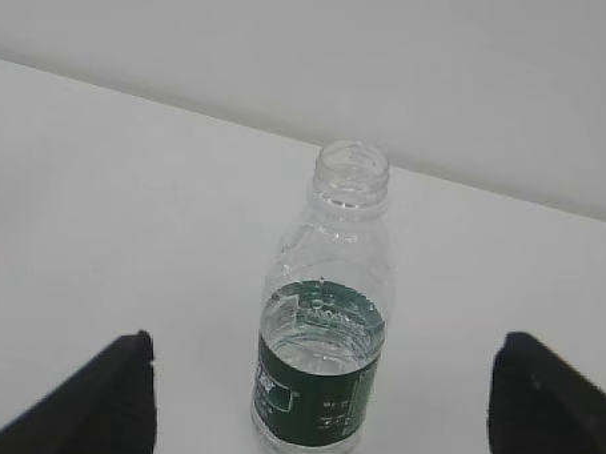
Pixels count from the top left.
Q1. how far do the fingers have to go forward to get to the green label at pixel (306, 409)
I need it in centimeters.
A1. 13.6 centimeters ahead.

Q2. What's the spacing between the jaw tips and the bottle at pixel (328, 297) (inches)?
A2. 6.0 inches.

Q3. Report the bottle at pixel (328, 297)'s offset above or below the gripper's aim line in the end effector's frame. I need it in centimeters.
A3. Move 7.0 centimeters down.

